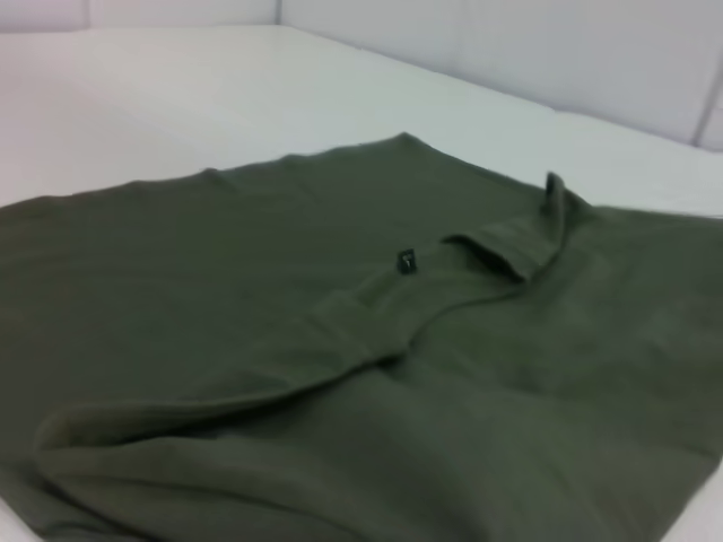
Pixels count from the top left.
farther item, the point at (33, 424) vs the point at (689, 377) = point at (689, 377)
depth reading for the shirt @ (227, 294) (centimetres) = 39.5
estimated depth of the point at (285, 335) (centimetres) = 35.6
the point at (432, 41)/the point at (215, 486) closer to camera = point at (215, 486)
